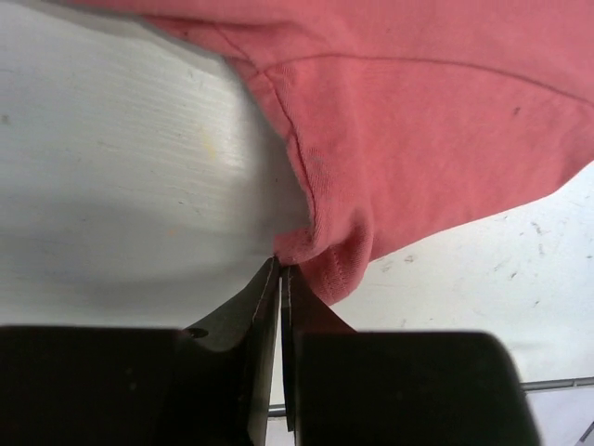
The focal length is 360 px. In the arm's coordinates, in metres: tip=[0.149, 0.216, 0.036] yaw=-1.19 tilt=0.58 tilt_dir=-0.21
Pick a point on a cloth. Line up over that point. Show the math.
Cloth: pixel (428, 116)
Spot straight below the gripper: (266, 244)
Error right in the image ≈ 0.079 m
Error up in the image ≈ 0.055 m
Image right, in the arm's axes = (cos(yaw), sin(yaw)) = (cos(-1.19), sin(-1.19)) = (0.372, -0.928)
Image up, in the arm's axes = (-sin(yaw), cos(yaw)) = (0.928, 0.372)
Move = error right × image right + error up × image up = 0.079 × (0.372, -0.928) + 0.055 × (0.928, 0.372) = (0.080, -0.053) m
Goal = tip + move = (0.149, 0.216) + (0.080, -0.053) = (0.229, 0.163) m
Length of the move = √(0.080² + (-0.053)²) = 0.096 m
Lined up to begin with (within 0.02 m)? 0.096 ≥ 0.02, so no
